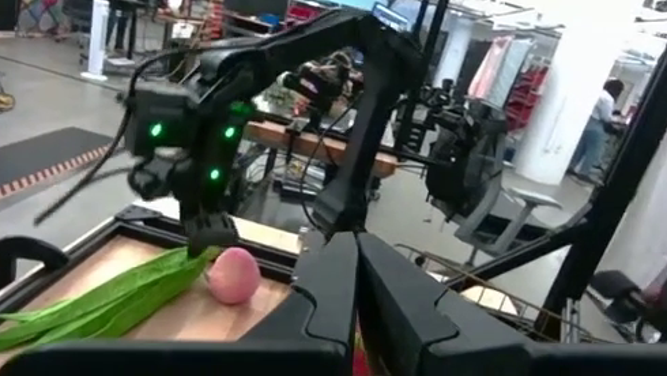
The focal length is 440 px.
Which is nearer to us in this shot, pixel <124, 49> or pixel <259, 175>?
Pretty sure it's pixel <259, 175>.
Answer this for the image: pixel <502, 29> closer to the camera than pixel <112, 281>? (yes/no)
no
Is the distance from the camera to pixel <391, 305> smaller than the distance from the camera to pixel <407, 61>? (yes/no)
yes
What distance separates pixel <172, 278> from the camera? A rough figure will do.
I'd say 60 cm.
